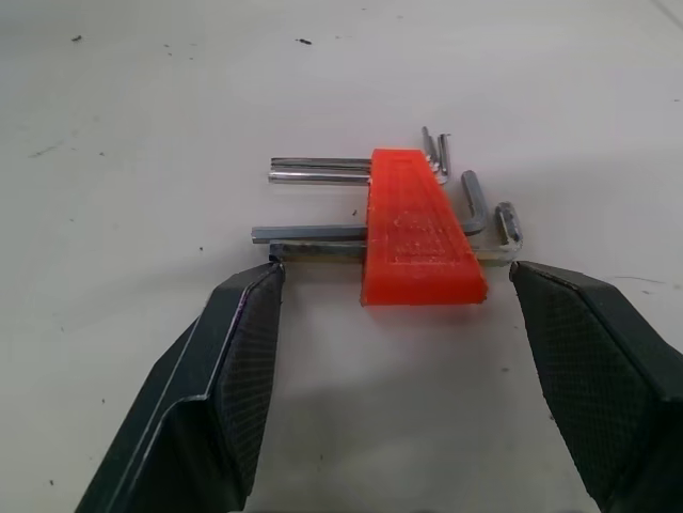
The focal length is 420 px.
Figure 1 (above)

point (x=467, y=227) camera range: 114 mm.
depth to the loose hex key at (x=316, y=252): 103 mm.
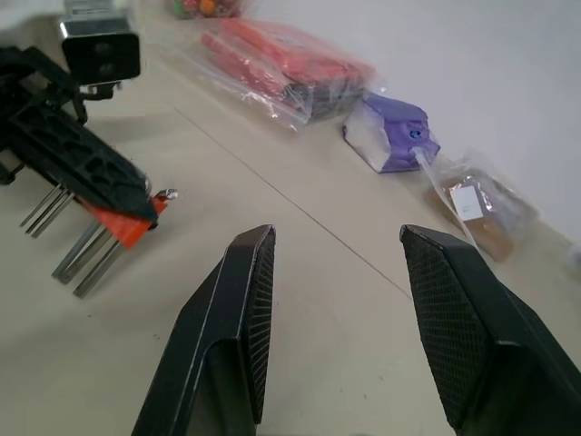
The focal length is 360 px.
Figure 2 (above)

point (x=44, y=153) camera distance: 154 mm.
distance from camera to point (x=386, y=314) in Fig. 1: 100 mm.
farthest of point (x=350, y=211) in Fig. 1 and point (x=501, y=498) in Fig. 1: Point (x=350, y=211) in Fig. 1.
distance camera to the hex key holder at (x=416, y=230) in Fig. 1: 101 mm.
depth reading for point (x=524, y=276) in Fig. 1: 95 mm.
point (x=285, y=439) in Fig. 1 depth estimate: 84 mm.
